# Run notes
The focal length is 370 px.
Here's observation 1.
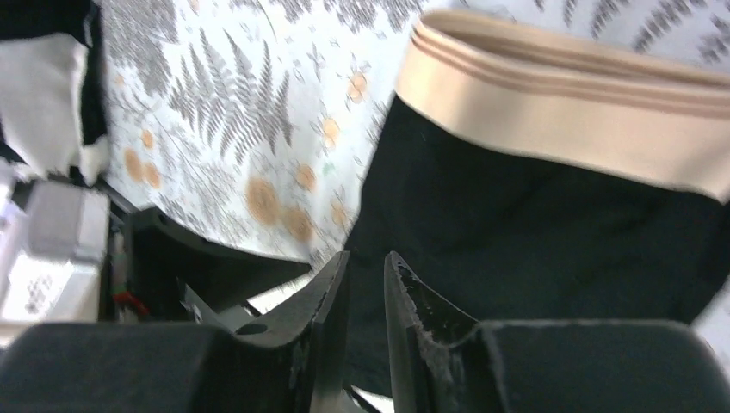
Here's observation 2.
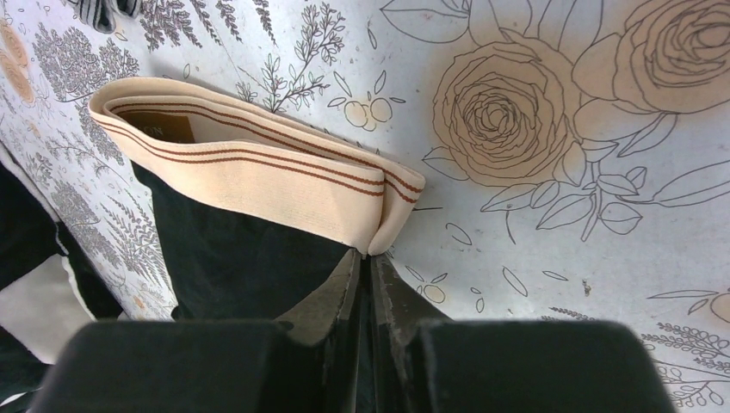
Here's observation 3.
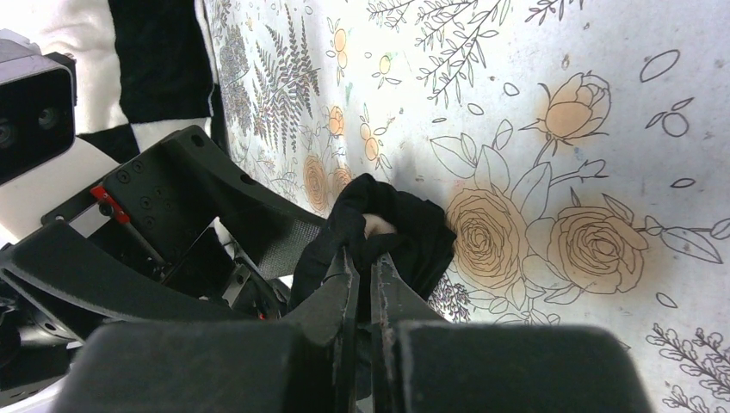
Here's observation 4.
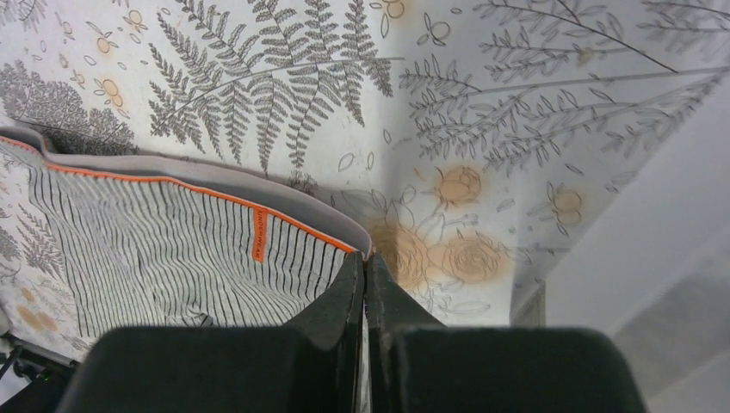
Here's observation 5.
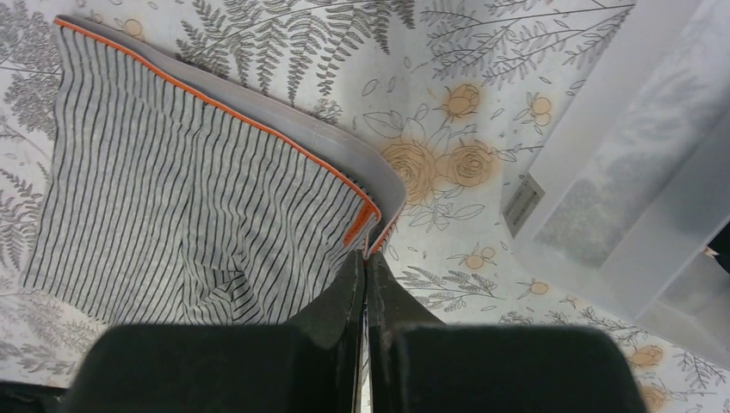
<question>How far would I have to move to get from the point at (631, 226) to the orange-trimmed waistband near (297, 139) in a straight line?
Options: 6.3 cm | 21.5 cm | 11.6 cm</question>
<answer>21.5 cm</answer>
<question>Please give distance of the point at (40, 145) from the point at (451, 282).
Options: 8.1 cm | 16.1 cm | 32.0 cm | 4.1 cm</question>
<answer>32.0 cm</answer>
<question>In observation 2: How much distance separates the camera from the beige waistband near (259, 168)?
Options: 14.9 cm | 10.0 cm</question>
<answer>14.9 cm</answer>
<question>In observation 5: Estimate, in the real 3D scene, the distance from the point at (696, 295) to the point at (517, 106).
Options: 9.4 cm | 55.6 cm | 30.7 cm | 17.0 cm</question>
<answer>17.0 cm</answer>
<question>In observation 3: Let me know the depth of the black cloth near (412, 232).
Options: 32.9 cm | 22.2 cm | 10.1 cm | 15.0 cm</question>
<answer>15.0 cm</answer>
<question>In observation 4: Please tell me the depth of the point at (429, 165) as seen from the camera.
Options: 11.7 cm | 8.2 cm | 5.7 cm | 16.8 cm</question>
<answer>16.8 cm</answer>
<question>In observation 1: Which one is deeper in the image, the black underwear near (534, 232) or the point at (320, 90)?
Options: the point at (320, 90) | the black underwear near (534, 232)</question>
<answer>the point at (320, 90)</answer>
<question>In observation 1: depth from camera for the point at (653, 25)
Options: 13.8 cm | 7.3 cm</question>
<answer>13.8 cm</answer>
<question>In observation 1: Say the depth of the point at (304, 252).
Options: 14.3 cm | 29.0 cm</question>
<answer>29.0 cm</answer>
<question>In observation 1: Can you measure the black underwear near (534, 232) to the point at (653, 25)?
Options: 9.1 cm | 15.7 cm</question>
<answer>9.1 cm</answer>
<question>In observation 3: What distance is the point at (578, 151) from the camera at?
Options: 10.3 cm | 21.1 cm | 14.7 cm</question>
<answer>10.3 cm</answer>
